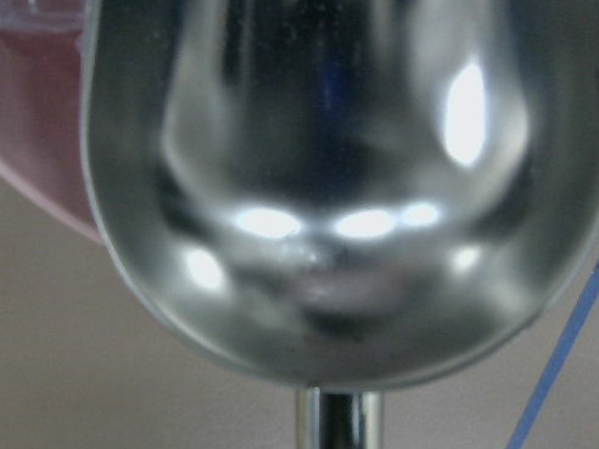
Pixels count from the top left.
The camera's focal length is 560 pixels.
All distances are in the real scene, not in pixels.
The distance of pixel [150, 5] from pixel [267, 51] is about 2.5 centimeters.
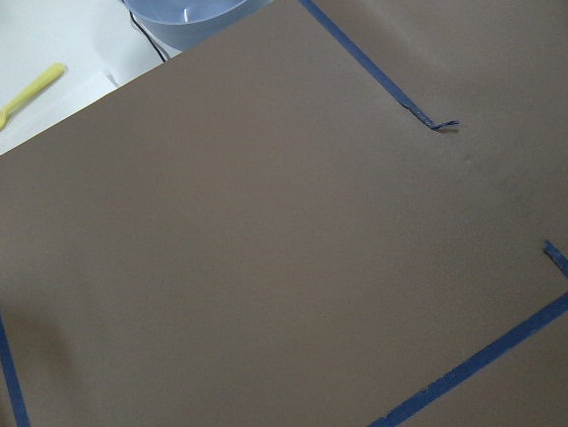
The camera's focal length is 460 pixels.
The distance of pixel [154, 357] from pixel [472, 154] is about 30.4 centimeters.
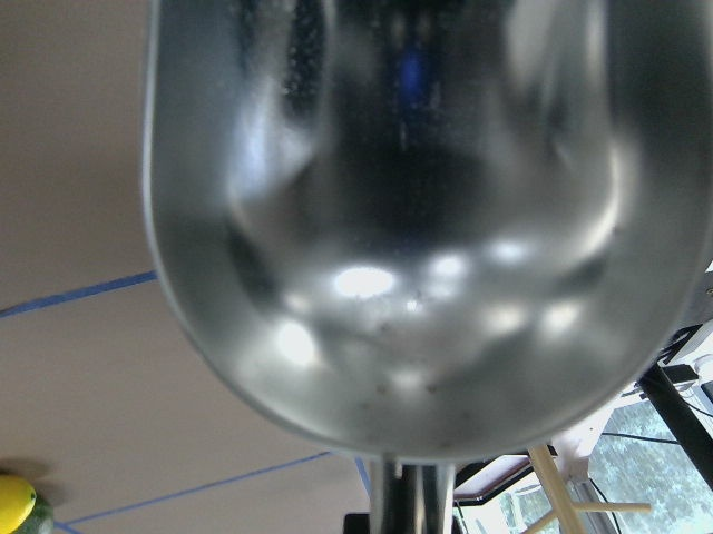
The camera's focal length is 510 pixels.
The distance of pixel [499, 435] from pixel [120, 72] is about 26.2 centimeters.
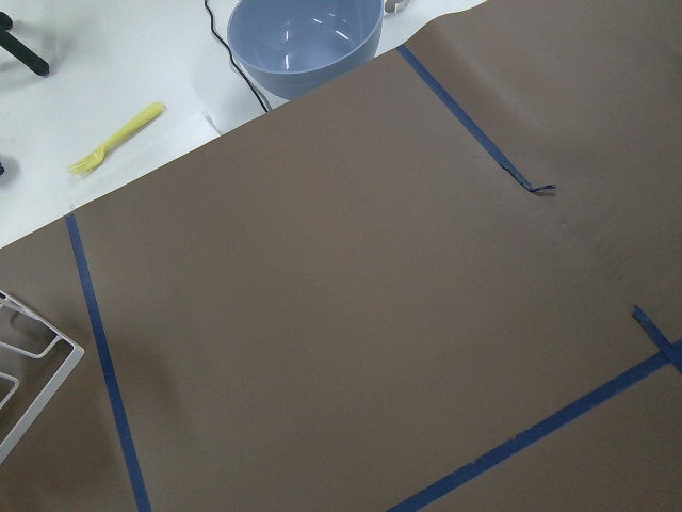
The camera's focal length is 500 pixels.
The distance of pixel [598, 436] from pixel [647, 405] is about 4.2 centimeters.
